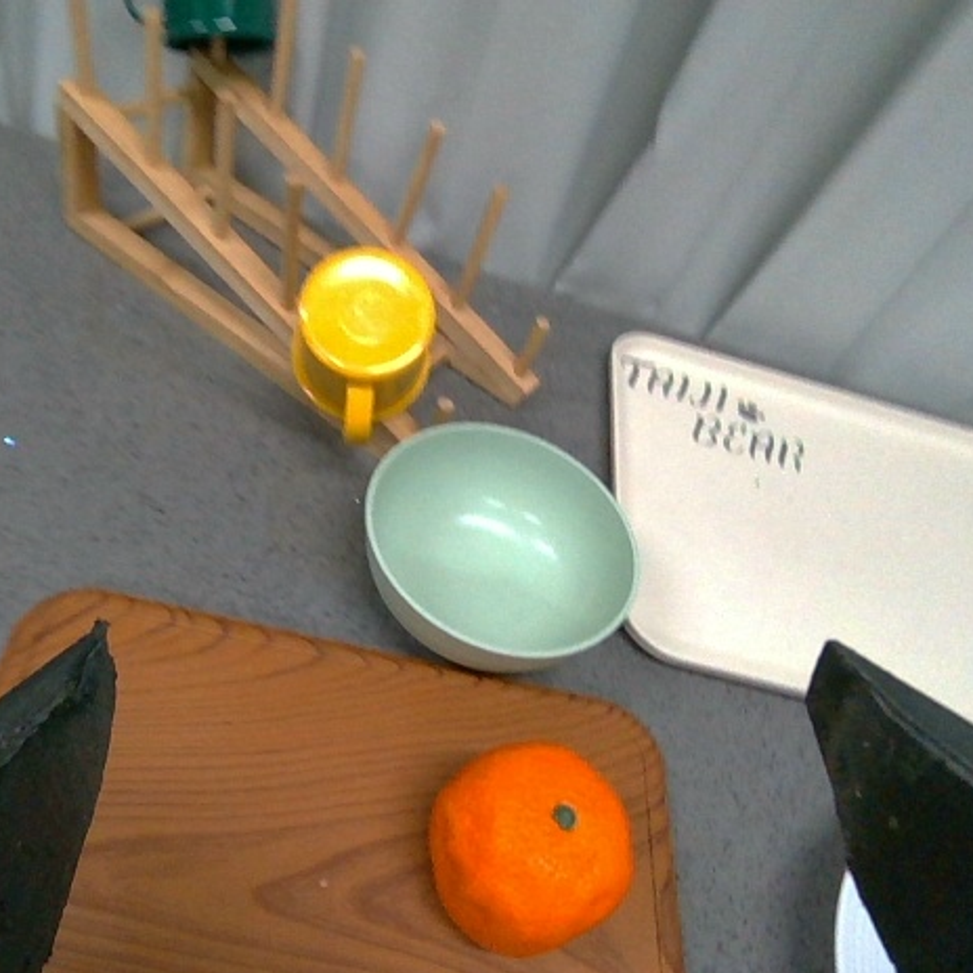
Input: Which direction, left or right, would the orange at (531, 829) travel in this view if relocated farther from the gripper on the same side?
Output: Right.
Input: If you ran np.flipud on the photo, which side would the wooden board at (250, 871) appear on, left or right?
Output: Left.
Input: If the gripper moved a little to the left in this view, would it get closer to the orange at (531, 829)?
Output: No.
